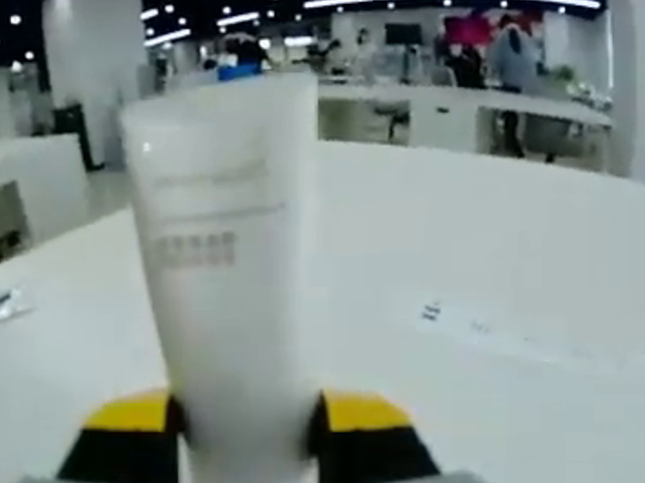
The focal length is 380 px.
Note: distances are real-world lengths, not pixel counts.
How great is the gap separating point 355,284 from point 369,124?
3632 mm

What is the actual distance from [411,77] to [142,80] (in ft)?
11.991

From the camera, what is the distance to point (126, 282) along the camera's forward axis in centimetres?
33.9

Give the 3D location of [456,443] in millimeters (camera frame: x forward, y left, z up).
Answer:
(177, -78, -109)

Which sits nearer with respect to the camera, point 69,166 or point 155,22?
point 69,166

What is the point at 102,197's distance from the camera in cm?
291.5

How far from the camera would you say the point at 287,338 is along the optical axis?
0.089 m

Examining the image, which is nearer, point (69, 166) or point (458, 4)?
point (69, 166)

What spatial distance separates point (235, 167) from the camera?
7.9 cm

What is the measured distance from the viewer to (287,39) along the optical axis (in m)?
5.156

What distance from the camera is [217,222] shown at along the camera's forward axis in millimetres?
80

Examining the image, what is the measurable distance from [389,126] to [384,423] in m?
3.922

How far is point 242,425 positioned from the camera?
0.293 feet

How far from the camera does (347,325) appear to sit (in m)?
0.278

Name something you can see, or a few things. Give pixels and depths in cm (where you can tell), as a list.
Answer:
- white skincare tube (220, 264): 8.1 cm
- white table (538, 449)

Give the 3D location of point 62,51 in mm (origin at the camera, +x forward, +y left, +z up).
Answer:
(3253, 2942, 2255)

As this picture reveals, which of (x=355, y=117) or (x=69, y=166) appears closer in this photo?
(x=69, y=166)

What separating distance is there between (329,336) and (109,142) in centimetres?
441.3
